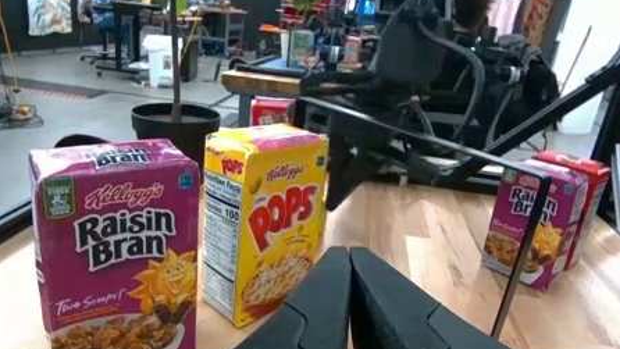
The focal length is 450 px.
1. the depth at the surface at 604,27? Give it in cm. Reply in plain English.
Depth: 461.8 cm.
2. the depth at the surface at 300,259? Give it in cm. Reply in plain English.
Depth: 33.4 cm.
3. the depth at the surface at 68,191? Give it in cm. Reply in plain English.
Depth: 20.2 cm.
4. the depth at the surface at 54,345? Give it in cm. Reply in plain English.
Depth: 22.1 cm.
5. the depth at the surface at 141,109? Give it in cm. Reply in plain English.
Depth: 65.2 cm.
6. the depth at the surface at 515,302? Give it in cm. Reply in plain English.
Depth: 45.6 cm.
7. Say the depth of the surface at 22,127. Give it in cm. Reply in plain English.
Roughly 374.0 cm from the viewpoint.
